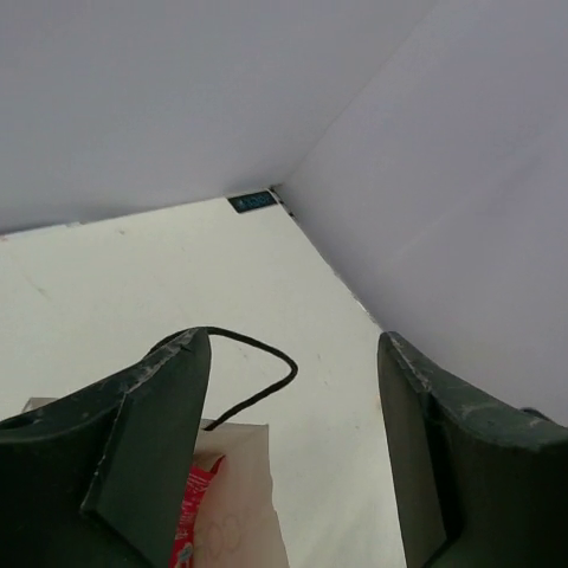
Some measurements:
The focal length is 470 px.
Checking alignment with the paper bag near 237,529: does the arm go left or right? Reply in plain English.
Pretty sure it's left.

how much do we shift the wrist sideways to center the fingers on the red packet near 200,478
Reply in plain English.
6.7 cm to the left or so.

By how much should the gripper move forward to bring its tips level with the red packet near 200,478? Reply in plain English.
Close to 1.6 cm.

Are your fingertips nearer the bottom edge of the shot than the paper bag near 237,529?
No.

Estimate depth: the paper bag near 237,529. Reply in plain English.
It's roughly 27.5 cm from the lens.

